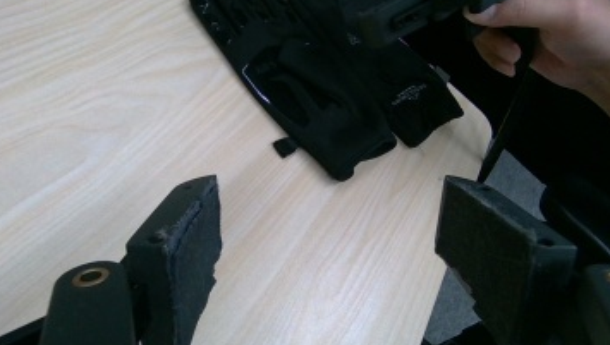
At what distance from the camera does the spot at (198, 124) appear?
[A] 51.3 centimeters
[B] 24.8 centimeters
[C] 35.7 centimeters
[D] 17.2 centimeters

[B]

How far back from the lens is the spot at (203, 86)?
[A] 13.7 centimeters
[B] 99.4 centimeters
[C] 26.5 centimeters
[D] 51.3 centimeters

[C]

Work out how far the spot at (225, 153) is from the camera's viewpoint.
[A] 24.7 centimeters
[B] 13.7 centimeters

[A]

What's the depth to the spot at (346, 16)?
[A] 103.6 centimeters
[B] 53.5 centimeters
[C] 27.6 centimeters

[C]

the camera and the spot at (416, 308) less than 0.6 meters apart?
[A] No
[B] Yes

[B]

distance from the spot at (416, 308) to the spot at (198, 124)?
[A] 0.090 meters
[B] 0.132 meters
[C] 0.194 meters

[C]

